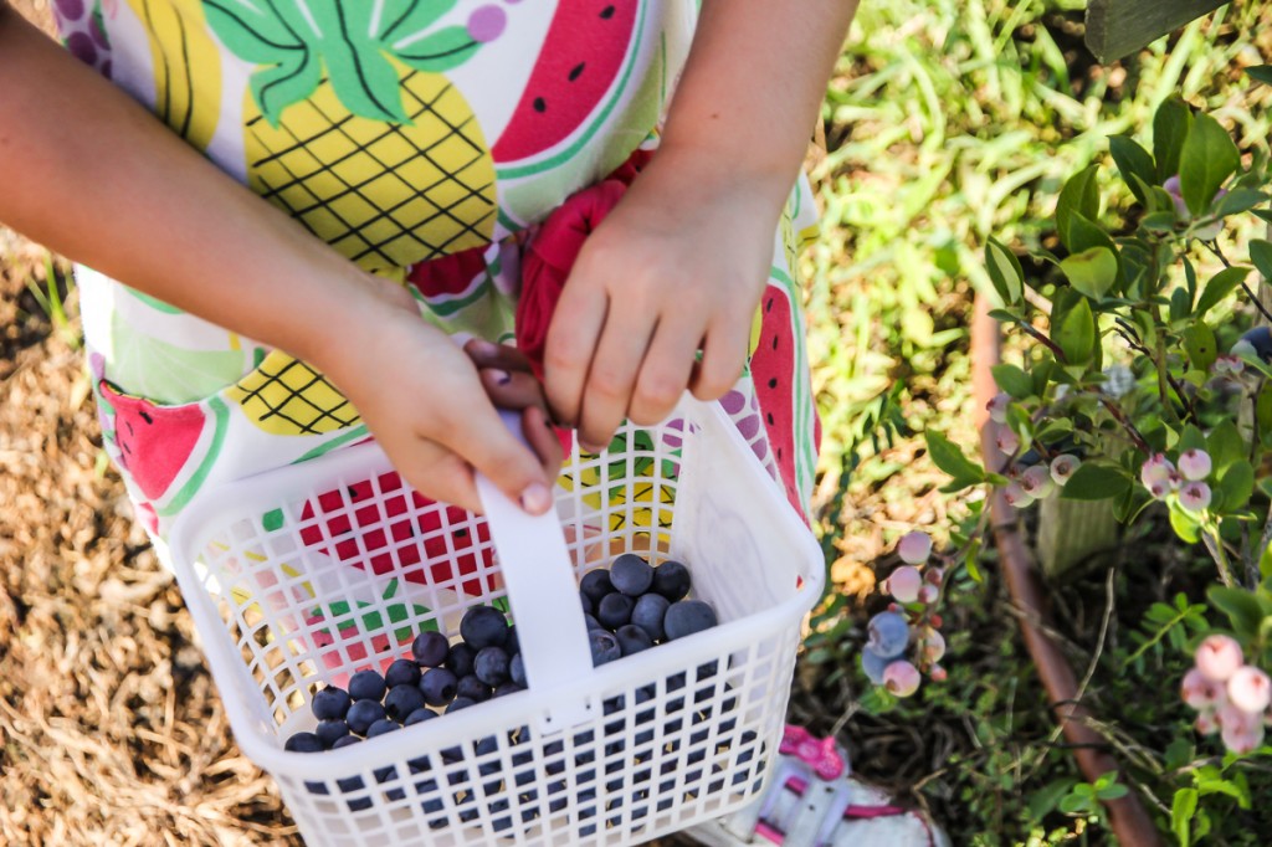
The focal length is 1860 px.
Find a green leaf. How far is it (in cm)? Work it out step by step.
Pixel: (1206, 163)
Opposite edges: (1195, 216), (1215, 119)
Size in pixels = √((1215 − 1195)² + (216 − 119)²) = 99 px
Actual size ≈ 2.7 cm
Depth = focal length × actual size ÷ size in pixels = 1860 × 2.7 ÷ 99 = 50.7 cm
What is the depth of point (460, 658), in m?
0.64
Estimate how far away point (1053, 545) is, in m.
0.83
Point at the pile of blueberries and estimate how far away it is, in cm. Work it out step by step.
Pixel: (501, 672)
Opposite edges: (287, 748), (716, 622)
Size in pixels = √((716 − 287)² + (748 − 622)²) = 447 px
Actual size ≈ 14.9 cm
Depth = focal length × actual size ÷ size in pixels = 1860 × 14.9 ÷ 447 = 62.0 cm
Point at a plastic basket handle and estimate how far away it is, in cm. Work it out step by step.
Pixel: (540, 596)
Opposite edges: (499, 414), (574, 724)
Size in pixels = √((574 − 499)² + (724 − 414)²) = 319 px
Actual size ≈ 8.8 cm
Depth = focal length × actual size ÷ size in pixels = 1860 × 8.8 ÷ 319 = 51.3 cm
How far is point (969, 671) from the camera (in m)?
0.84
